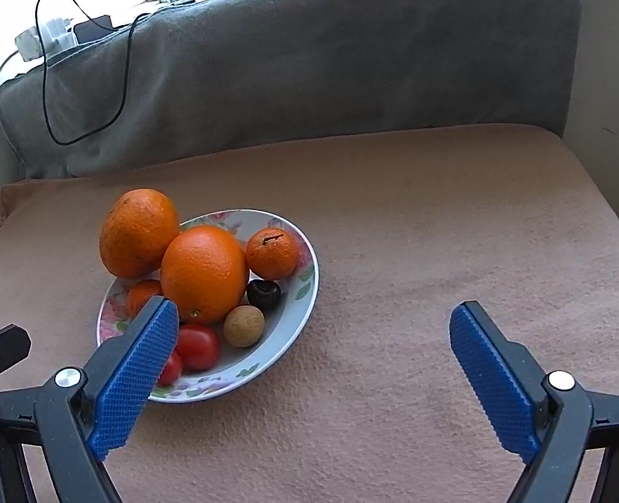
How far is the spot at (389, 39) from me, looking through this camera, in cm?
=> Roughly 30.4 cm.
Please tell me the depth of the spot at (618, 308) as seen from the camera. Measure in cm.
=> Roughly 19.0 cm.
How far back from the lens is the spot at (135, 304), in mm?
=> Roughly 253 mm.
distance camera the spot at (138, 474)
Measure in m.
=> Roughly 0.189 m.
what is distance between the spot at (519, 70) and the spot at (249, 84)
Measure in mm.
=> Roughly 284 mm.
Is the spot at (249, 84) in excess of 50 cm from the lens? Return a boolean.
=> False
